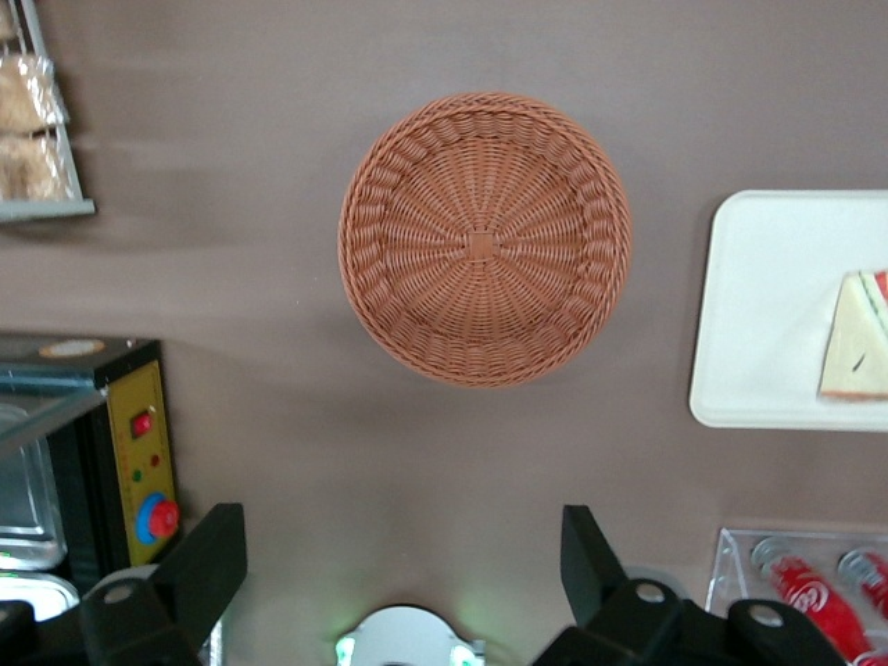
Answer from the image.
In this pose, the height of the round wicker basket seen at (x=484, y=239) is 2.4 inches.
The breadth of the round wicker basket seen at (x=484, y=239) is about 11.4 inches.
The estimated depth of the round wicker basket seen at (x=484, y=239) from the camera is 22.7 inches.
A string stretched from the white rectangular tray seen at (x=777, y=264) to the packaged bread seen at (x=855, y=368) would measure 6.1 inches.
